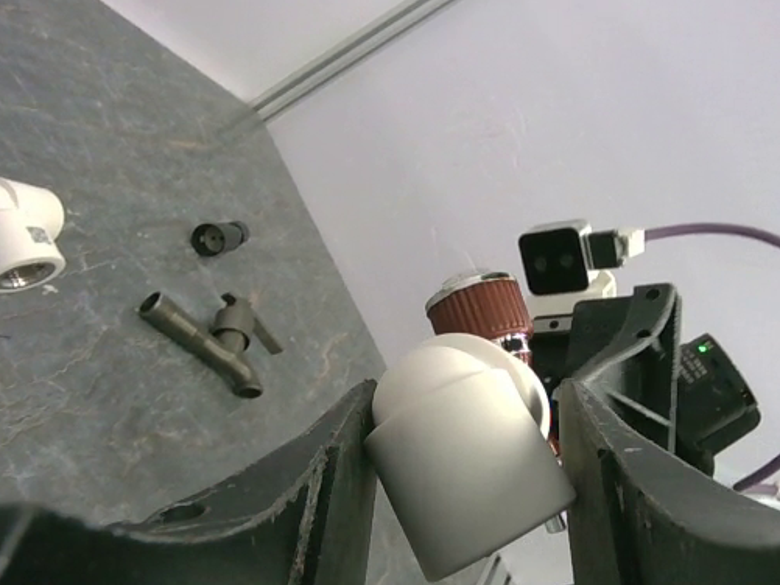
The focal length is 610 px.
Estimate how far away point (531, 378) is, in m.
0.135
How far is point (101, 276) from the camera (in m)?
0.392
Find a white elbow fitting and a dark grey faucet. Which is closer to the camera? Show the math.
White elbow fitting: pixel (16, 215), depth ≈ 30.3 cm
Dark grey faucet: pixel (220, 344), depth ≈ 44.5 cm
Depths: 30.3 < 44.5
Answer: white elbow fitting
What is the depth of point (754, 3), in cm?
80.7
